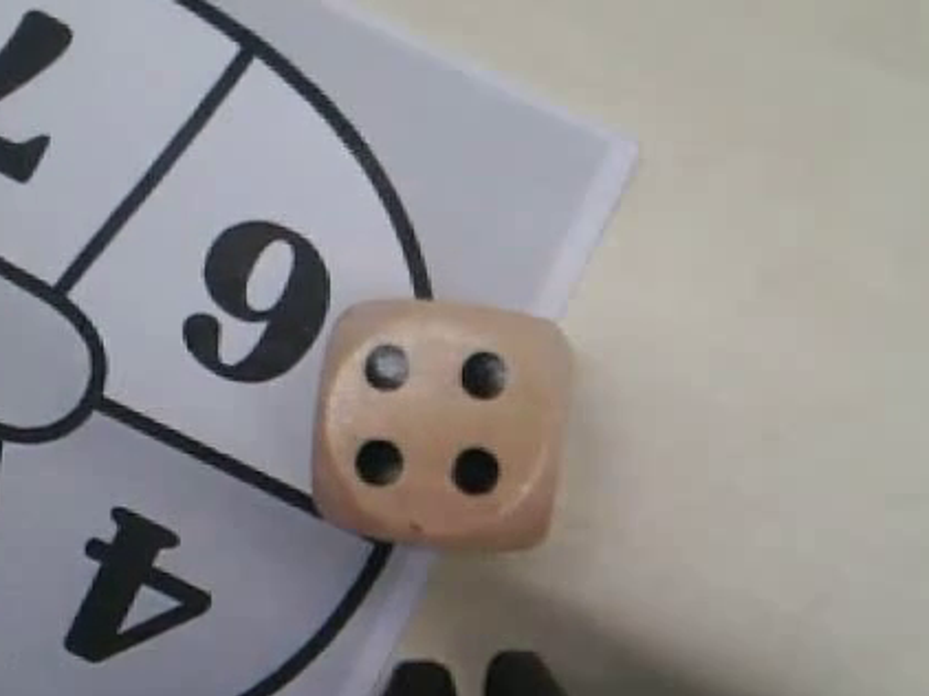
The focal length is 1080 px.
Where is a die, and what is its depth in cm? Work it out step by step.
Position in the image: (443, 397)
Edge pixels: (317, 408), (562, 440)
Size in the image = sqrt((562 - 317)**2 + (440 - 408)**2) = 247 px
Real size ~ 2.9 cm
Distance = focal length * real size / size in the image = 1080 * 2.9 / 247 = 12.7 cm
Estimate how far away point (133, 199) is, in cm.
15.8
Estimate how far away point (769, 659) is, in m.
0.154
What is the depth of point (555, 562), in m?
0.156
